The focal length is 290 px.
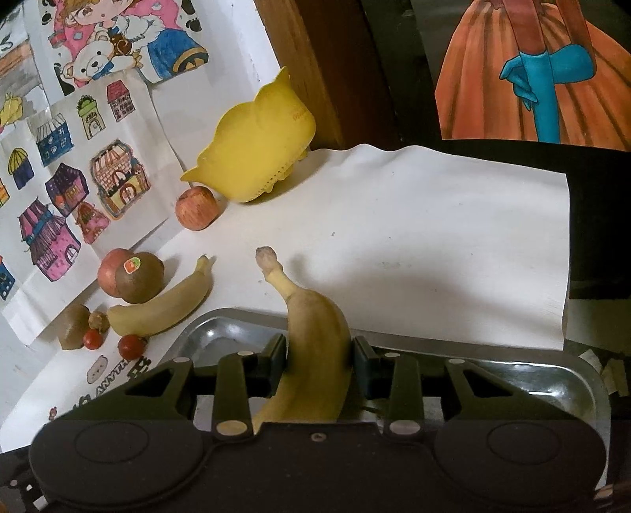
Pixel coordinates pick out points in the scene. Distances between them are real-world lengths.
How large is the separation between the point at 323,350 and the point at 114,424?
95mm

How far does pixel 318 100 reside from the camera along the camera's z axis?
44.5 cm

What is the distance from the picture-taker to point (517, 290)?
177mm

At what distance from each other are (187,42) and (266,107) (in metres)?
0.254

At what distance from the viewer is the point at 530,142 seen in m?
0.503

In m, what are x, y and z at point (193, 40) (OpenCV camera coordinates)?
(-0.213, -0.392, 0.350)

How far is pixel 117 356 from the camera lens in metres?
0.255

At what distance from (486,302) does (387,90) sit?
0.576m

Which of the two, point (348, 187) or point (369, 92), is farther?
point (369, 92)

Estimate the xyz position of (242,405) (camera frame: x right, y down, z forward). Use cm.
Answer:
(-1.8, 3.2, 6.4)

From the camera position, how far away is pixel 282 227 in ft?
1.102

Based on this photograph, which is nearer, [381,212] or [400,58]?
[381,212]

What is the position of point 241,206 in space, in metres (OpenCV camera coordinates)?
(-0.115, -0.096, 0.420)

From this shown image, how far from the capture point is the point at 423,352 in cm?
15.0

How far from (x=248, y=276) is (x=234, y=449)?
0.246 m

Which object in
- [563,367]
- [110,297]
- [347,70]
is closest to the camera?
[563,367]

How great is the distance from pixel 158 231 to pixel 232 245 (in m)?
0.166

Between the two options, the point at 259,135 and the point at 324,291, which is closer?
the point at 324,291

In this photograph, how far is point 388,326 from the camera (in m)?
0.194

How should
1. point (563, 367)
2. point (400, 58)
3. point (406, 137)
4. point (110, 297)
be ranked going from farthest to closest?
point (406, 137), point (400, 58), point (110, 297), point (563, 367)

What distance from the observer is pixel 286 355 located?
0.131 meters

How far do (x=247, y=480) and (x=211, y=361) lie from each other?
19.3cm

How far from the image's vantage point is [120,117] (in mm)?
312
